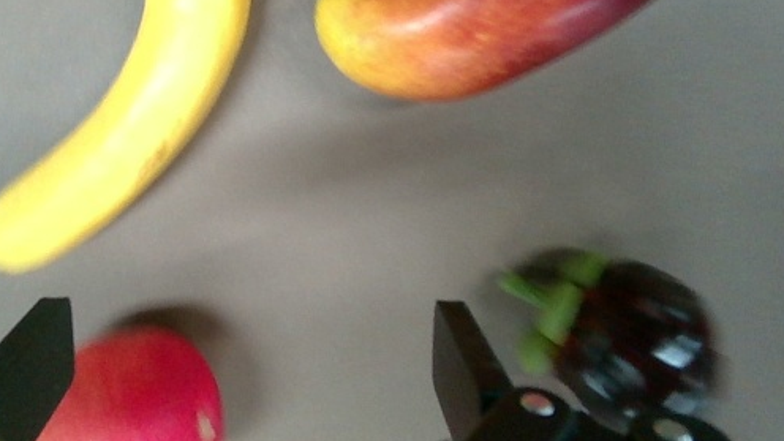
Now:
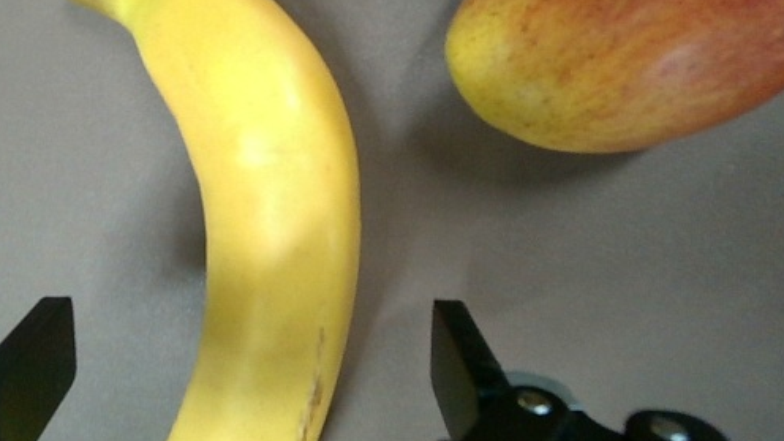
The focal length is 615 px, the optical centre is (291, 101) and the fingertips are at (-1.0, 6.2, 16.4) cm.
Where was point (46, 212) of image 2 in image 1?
out of view
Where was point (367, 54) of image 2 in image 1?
out of view
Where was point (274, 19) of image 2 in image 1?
out of view
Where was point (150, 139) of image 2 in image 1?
out of view
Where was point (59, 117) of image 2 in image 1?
out of view
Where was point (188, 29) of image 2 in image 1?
out of view
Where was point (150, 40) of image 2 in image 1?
out of view
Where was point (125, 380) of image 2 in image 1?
[37, 109]
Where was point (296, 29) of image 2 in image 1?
out of view
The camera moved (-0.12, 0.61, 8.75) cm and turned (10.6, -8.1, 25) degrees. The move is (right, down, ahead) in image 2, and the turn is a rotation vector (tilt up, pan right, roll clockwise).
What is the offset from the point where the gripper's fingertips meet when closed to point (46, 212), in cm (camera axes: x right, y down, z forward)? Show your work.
In image 1: out of view, so can't triangulate
Depth by eye ≈ 18.7 cm
Right of the camera = (x − centre x) × depth / focal length = (46 − 291) × 18.7 / 615 = -7.4 cm
Down from the camera = (y − centre y) × depth / focal length = (212 − 101) × 18.7 / 615 = 3.4 cm
From the fingertips = (right, down, depth) − fingertips = (-7.4, 3.4, 18.7) − (-1.0, 6.2, 16.4) = (-6.4, -2.8, 2.3) cm
Would closing now pinch that exact spot? no
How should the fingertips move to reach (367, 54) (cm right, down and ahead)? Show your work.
In image 1: out of view, so can't triangulate
Depth by eye ≈ 16.4 cm
Right of the camera = (x − centre x) × depth / focal length = (367 − 291) × 16.4 / 615 = 2.0 cm
Down from the camera = (y − centre y) × depth / focal length = (54 − 101) × 16.4 / 615 = -1.3 cm
From the fingertips = (right, down, depth) − fingertips = (2.0, -1.3, 16.4) − (-1.0, 6.2, 16.4) = (3.0, -7.5, 0.0) cm
Would closing now pinch that exact spot? no
